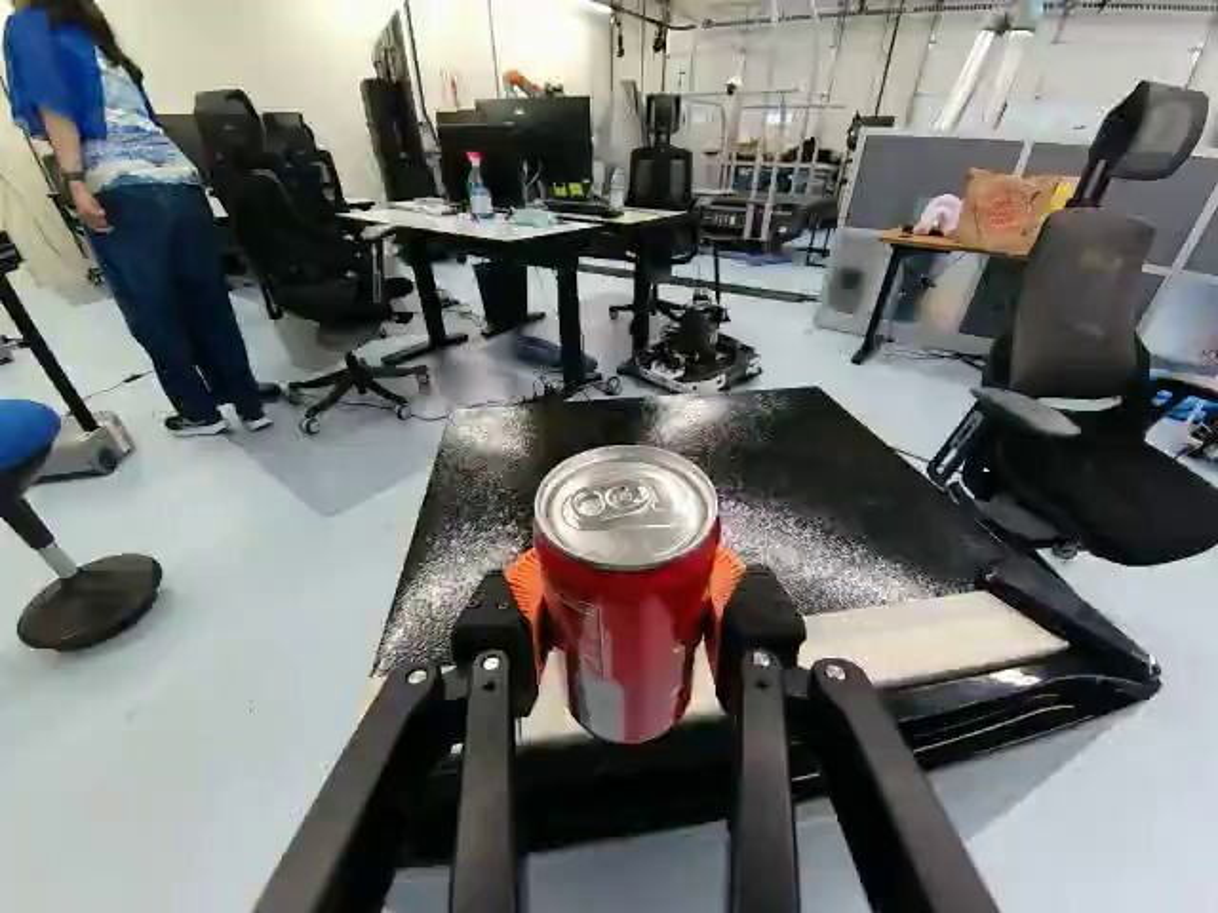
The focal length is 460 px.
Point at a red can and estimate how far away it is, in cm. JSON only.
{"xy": [623, 514], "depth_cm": 12.7}
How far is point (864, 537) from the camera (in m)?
0.36
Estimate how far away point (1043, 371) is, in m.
1.14
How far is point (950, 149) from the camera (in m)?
2.50
